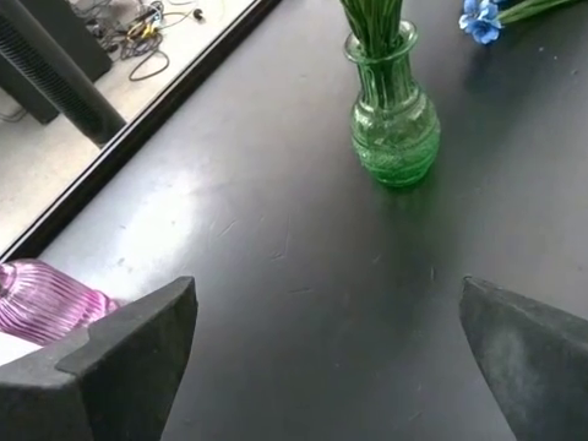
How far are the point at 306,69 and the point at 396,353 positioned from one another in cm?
36.5

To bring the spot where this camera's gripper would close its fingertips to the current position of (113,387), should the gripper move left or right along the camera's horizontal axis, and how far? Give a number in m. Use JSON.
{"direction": "left", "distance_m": 0.040}

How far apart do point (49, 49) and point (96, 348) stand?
1401mm

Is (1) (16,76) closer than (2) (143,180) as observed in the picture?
No

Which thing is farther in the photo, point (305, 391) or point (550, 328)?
point (305, 391)

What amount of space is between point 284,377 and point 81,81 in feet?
4.340

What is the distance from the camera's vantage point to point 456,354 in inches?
10.43

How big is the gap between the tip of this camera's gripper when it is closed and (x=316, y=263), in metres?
0.231

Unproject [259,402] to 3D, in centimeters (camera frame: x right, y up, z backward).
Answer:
(-2.6, -13.4, -28.9)

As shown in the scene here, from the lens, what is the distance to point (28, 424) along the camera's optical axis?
4.7 cm

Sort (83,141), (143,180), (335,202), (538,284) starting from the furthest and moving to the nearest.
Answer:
(83,141)
(143,180)
(335,202)
(538,284)

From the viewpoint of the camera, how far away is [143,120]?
20.94 inches

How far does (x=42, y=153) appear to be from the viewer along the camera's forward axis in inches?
89.60

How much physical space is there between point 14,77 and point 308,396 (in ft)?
8.785

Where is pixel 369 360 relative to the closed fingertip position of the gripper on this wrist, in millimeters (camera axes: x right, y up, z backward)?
(44, -80, -171)

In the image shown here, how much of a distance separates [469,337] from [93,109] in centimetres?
148.5

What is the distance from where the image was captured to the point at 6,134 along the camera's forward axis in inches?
100.54

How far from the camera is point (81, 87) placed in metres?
1.278

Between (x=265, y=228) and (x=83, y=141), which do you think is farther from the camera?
(x=83, y=141)

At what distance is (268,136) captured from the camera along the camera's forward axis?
1.482 feet

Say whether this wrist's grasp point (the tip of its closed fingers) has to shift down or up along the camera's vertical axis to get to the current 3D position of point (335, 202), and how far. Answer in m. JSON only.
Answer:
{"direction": "up", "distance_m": 0.036}

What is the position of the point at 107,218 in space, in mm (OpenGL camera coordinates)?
(-218, 2, -462)

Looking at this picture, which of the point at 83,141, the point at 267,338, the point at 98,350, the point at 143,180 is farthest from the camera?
the point at 83,141

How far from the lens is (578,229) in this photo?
28.4 cm

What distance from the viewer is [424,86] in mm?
416

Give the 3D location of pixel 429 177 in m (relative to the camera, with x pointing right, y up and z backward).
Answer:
(0.120, 0.038, -0.351)

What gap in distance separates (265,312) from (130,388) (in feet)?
0.861
